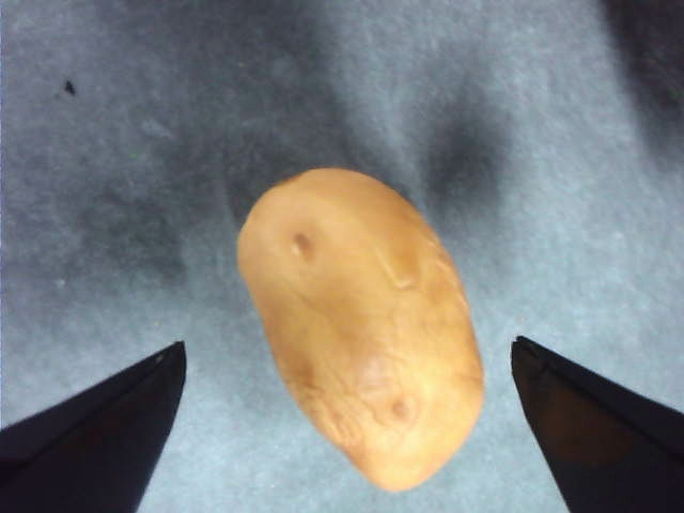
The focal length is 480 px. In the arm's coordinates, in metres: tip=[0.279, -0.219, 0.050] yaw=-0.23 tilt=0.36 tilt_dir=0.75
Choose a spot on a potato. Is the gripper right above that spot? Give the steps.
Potato: pixel (363, 322)
Going straight down, the gripper lands at: (349, 355)
Error right in the image: about 0.000 m
Error up in the image: about 0.012 m
Image right, in the arm's axes = (cos(yaw), sin(yaw)) = (cos(-0.23), sin(-0.23)) = (0.974, -0.228)
Image up, in the arm's axes = (-sin(yaw), cos(yaw)) = (0.228, 0.974)
Move = error right * image right + error up * image up = 0.000 * (0.974, -0.228) + 0.012 * (0.228, 0.974) = (0.003, 0.012) m
Target = tip + move = (0.279, -0.219) + (0.003, 0.012) = (0.282, -0.207) m
Length of the move = sqrt(0.003^2 + 0.012^2) = 0.012 m
Lined up (within 0.02 m)? 0.012 < 0.02, so yes
